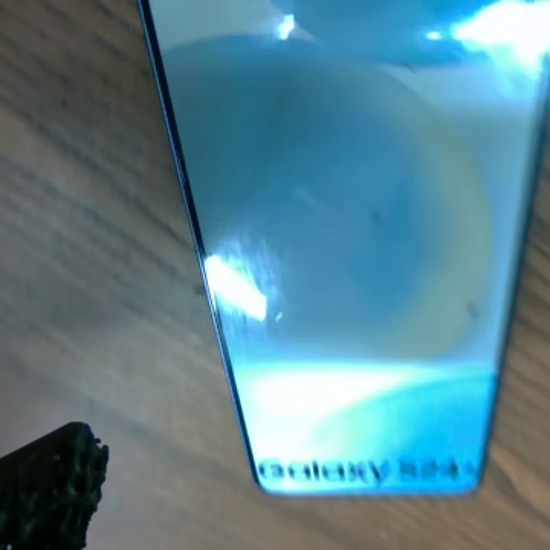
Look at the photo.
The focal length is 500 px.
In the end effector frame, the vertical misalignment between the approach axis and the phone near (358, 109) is 59 mm up.
